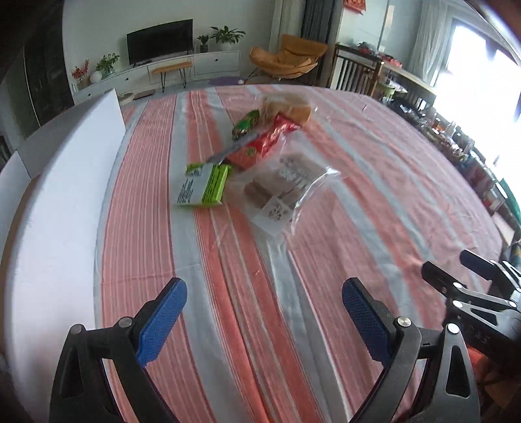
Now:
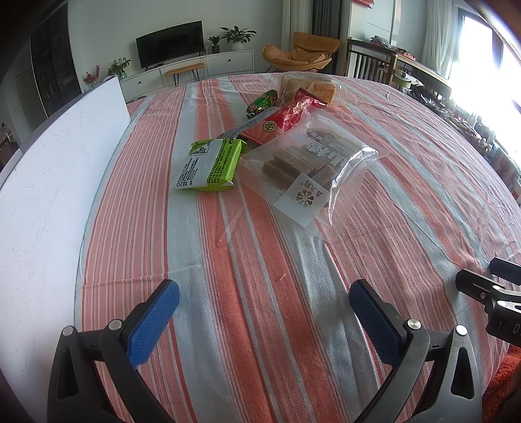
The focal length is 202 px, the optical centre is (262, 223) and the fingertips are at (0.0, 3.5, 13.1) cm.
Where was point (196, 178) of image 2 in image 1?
[193, 197]
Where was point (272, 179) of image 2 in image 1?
[251, 199]
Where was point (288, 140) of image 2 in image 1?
[264, 167]
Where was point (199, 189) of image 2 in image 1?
[195, 205]
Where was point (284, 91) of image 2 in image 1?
[265, 112]
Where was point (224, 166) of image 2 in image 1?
[214, 188]
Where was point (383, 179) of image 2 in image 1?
[342, 197]
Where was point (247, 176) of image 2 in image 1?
[231, 196]
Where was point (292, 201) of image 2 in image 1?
[265, 217]
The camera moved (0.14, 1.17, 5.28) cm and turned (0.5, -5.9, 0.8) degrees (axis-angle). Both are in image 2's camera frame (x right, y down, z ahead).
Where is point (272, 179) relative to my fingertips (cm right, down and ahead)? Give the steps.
Match in image 1: (251, 199)
Lens distortion: small
Without the rotation = (251, 199) rotated by (-0.5, 5.9, -0.8) degrees = (271, 201)
Disparity in y = 201 - 179 = 22 px
Pixels from centre = 201 - 223 = -22 px
Depth = (focal length · move down - pixels from centre · move ahead) / disparity = (202 · 1.17 - (-22) · 5.28) / 22 = (236.34 - (-116.16)) / 22 = 352.5 / 22 = 16.0 cm
Right of the camera = (x - centre x) · depth / focal length = (272 - 262) · 16.0 / 202 = 0.8 cm
Down from the camera = (y - centre y) · depth / focal length = (179 - 223) · 16.0 / 202 = -3.5 cm
Offset = (right, down, depth) - fingertips = (0.8, -3.5, 16.0) - (0.0, 3.5, 13.1) = (0.8, -7.0, 2.9) cm
Would the fingertips close on that exact spot? no
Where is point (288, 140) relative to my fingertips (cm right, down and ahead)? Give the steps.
Match in image 1: (264, 167)
Lens distortion: too large to triangulate
Estimated depth ≈ 16.7 cm
Right of the camera ≈ 2.3 cm
Down from the camera ≈ -7.4 cm
Offset = (right, down, depth) - fingertips = (2.3, -7.4, 16.7) - (0.0, 3.5, 13.1) = (2.3, -10.9, 3.6) cm
Would the fingertips close on that exact spot? no
